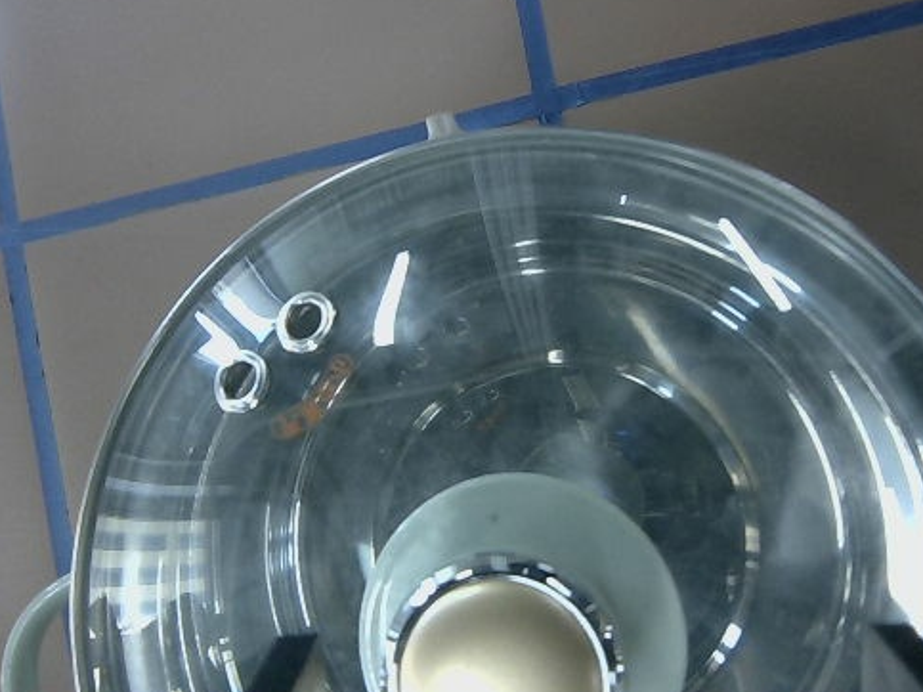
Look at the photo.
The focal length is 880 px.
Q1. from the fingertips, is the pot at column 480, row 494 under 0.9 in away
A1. no

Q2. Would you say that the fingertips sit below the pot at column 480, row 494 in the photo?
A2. yes

